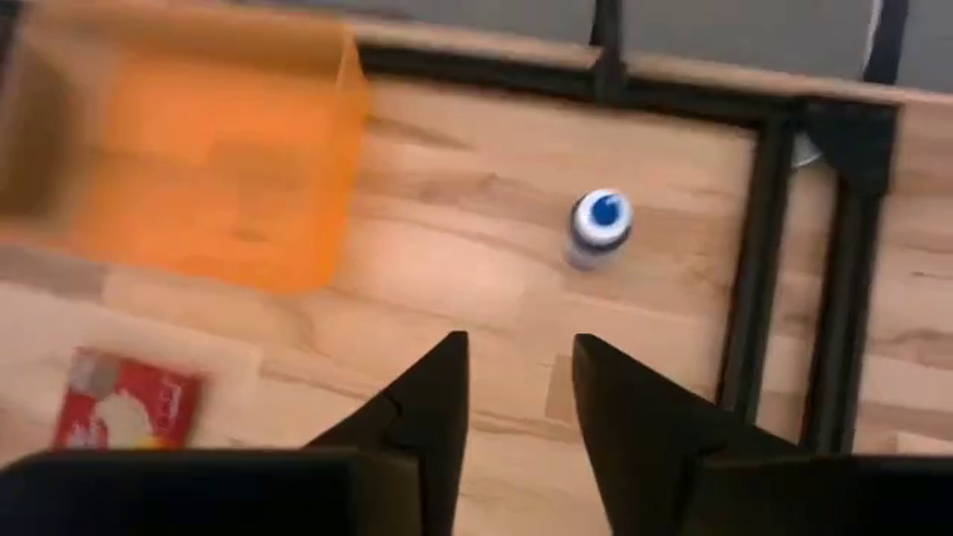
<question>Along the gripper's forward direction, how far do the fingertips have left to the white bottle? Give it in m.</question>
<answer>Around 0.155m</answer>
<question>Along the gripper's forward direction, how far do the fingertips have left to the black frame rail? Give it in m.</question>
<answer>Around 0.233m</answer>
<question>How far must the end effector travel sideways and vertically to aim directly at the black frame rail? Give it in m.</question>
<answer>0.235m to the right; 0.032m up</answer>
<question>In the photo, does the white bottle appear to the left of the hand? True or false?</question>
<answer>False</answer>
